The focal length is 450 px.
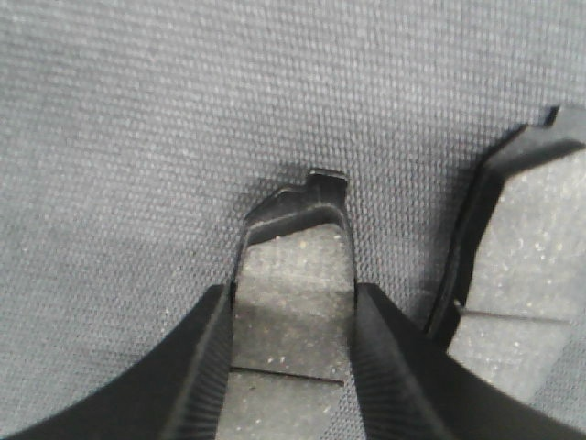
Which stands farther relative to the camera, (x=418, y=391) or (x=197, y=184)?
(x=197, y=184)

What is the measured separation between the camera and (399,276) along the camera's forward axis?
0.146 m

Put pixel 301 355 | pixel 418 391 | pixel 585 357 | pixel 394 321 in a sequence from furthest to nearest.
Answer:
pixel 585 357, pixel 301 355, pixel 394 321, pixel 418 391

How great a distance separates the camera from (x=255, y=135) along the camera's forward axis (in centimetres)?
12.8

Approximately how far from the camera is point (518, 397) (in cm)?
14.3

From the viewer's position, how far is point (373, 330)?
103 mm

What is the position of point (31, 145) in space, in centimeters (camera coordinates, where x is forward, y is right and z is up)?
(12.8, -7.3, 1.7)

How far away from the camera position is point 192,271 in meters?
0.143

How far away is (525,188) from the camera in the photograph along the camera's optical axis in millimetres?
120

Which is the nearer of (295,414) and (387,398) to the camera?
(387,398)

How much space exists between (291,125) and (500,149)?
5.7cm

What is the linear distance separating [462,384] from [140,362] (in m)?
0.054

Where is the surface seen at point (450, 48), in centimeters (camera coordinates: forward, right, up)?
(12.1, 4.2, 4.2)

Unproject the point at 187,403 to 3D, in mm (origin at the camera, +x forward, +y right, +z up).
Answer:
(69, -16, -30)

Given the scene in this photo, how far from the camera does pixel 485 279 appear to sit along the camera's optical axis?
13.1 cm

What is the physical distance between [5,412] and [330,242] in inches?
5.49

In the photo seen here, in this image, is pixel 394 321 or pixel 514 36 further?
pixel 514 36

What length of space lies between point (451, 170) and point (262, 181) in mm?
55

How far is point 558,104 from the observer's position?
0.124 m

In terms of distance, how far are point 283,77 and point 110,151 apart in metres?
0.053

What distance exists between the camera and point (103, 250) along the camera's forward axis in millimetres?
140

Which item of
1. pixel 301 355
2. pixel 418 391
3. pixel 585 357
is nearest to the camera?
pixel 418 391

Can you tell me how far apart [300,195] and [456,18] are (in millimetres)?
61
